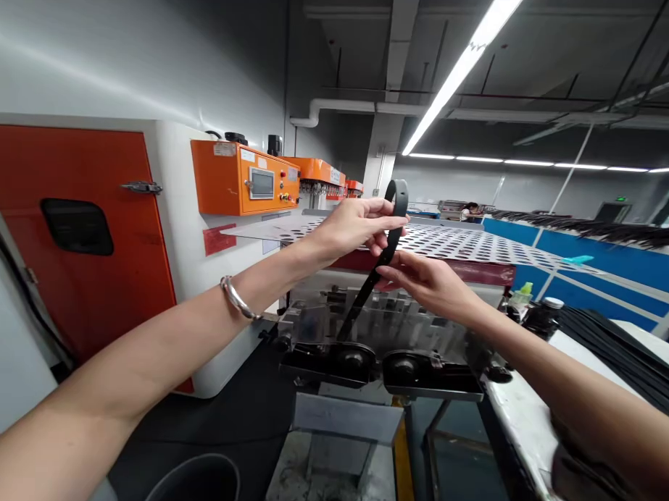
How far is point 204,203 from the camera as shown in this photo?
33.41 inches

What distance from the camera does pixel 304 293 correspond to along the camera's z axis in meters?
0.389

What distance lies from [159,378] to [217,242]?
0.920 metres

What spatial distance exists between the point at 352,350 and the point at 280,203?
3.242ft

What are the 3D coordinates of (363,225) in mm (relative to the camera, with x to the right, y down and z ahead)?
(27, -31, 218)

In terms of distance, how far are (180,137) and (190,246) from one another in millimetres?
477

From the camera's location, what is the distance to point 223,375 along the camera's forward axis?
121.0 centimetres

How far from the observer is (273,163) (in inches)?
40.13

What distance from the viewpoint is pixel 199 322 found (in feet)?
0.608

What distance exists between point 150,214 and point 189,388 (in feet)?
3.935

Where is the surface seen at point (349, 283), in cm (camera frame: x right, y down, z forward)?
(2.5, 7.0, 37.2)

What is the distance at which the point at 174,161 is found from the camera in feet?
2.535

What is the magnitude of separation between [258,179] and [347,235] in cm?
81.6

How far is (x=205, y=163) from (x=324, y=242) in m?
0.806

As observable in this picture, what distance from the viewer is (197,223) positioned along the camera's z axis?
0.883 metres

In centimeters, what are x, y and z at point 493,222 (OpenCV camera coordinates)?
(258.1, -60.5, 367.7)

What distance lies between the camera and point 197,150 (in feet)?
2.540

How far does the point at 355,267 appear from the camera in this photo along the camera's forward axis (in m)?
0.376
